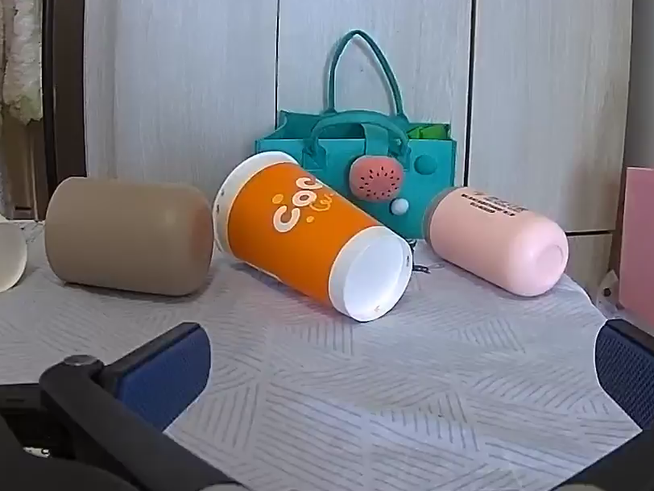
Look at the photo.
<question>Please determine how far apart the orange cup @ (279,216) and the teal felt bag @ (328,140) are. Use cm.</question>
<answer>47.1</answer>
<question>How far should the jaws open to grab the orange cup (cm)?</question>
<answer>6.8</answer>
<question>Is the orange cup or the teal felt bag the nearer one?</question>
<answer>orange cup</answer>
